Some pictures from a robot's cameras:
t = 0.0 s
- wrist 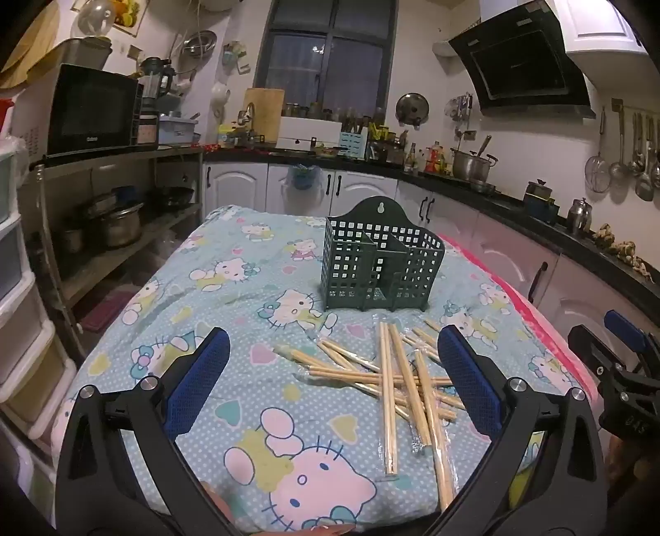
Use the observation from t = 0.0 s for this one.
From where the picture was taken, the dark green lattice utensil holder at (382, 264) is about 37 cm away.
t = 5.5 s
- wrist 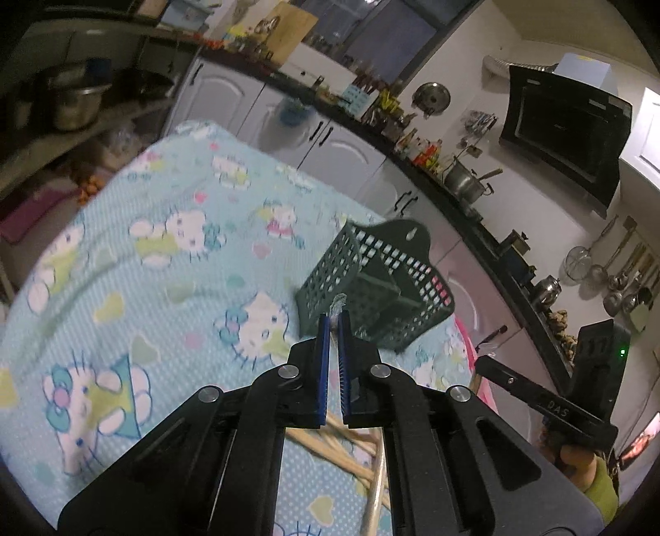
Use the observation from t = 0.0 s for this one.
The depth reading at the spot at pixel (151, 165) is 125 cm.
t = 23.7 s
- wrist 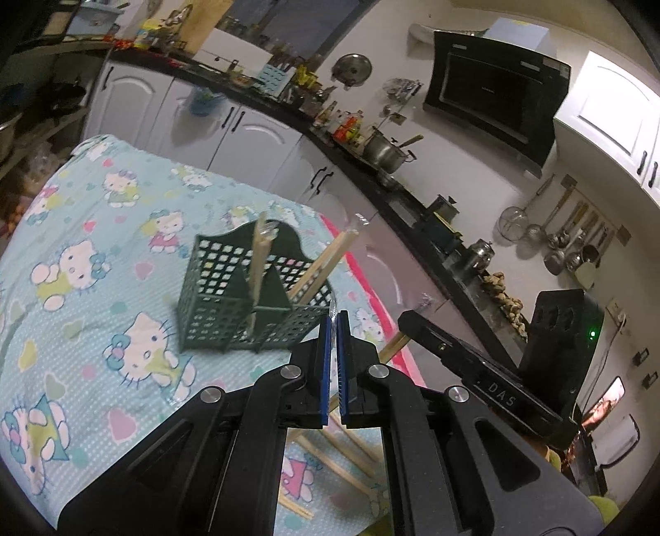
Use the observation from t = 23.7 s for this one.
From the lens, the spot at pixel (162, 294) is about 29 cm away.
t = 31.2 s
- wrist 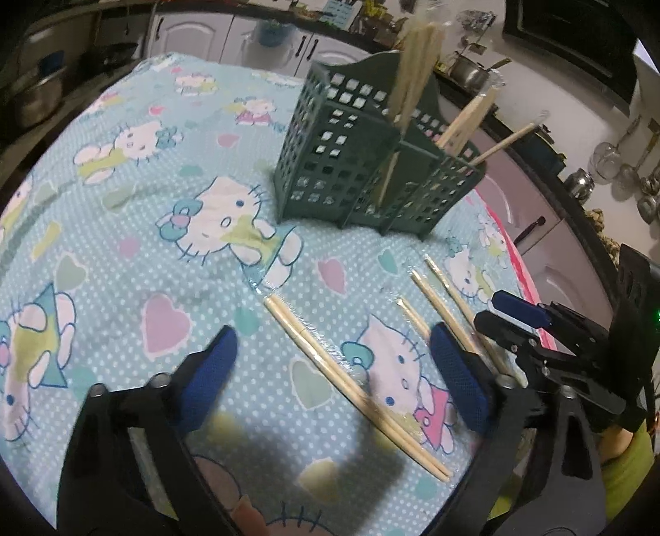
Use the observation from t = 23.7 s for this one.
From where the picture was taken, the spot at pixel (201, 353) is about 27 cm away.
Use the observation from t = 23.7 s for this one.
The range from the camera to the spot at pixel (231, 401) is 7 cm.
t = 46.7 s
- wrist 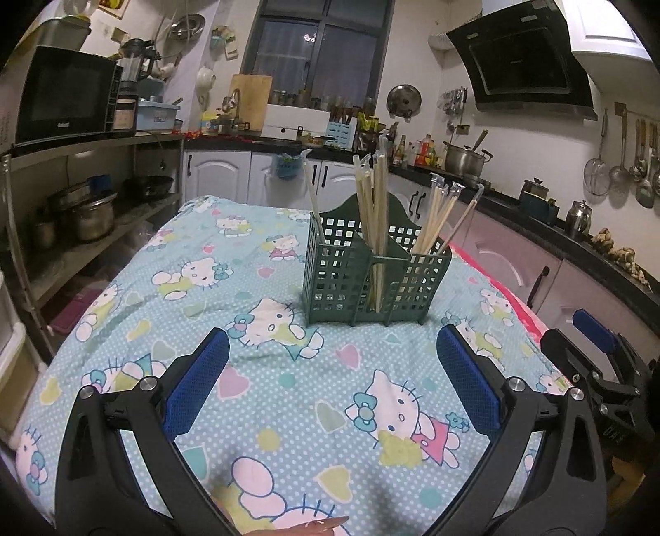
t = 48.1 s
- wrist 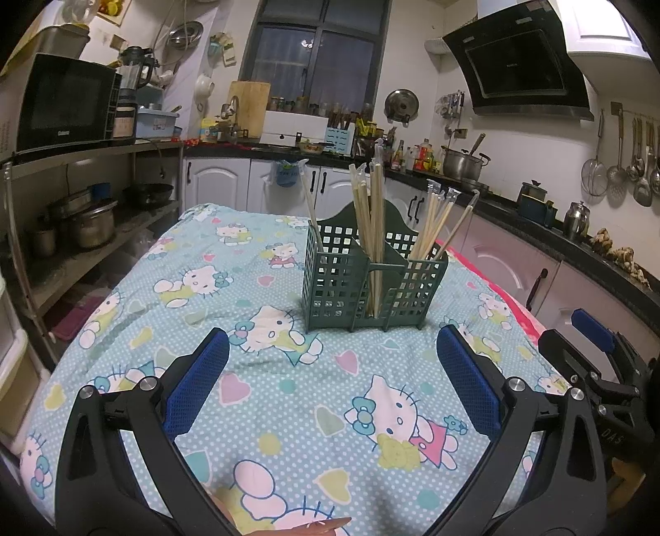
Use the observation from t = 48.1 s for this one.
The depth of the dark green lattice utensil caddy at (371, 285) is 31 cm.
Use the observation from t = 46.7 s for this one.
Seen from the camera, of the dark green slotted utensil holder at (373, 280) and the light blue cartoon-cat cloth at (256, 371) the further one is the dark green slotted utensil holder.
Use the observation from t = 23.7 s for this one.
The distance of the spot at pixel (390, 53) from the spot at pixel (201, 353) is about 234 cm.
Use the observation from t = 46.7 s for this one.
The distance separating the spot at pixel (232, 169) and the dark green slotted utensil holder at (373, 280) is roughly 132 cm.
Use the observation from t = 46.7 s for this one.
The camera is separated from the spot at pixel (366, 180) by 24 cm.
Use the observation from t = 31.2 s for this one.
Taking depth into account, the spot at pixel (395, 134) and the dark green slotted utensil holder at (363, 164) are 3 cm apart.
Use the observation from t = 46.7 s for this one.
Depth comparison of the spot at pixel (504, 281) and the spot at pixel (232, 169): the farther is the spot at pixel (232, 169).
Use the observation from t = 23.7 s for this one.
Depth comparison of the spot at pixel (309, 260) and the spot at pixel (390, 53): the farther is the spot at pixel (390, 53).
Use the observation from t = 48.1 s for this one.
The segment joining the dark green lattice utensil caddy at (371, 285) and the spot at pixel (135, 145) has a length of 105 cm.
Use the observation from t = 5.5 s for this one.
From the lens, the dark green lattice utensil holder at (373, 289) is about 25 cm away.
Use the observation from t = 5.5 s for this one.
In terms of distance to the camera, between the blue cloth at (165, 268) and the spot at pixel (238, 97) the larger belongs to the spot at pixel (238, 97).
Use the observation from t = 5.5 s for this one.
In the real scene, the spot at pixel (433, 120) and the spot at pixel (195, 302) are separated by 218 cm, point to point.
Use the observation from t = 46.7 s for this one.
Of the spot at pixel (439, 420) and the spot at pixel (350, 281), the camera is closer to the spot at pixel (439, 420).
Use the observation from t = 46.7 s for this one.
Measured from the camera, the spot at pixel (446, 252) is 31 cm away.
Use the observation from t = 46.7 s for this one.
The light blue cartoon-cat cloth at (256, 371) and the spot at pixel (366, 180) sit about 21 cm from each other.
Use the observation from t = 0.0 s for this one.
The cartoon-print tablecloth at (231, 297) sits 36 cm from the camera.
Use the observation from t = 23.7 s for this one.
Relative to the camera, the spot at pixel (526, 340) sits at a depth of 71 cm.
